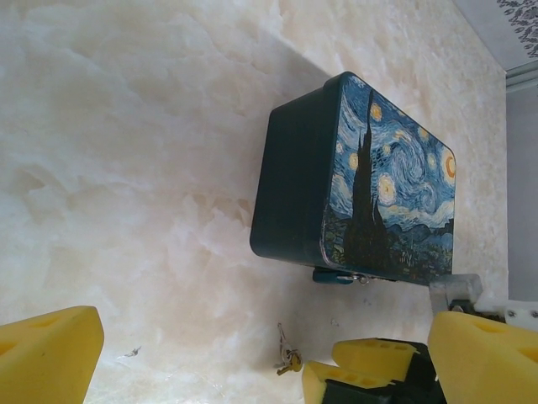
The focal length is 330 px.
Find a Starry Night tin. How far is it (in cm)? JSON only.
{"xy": [391, 186], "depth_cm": 23.8}
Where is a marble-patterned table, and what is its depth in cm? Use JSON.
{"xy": [127, 168], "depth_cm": 19.7}
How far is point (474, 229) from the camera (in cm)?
52.1
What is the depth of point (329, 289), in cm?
29.9
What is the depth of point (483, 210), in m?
0.551
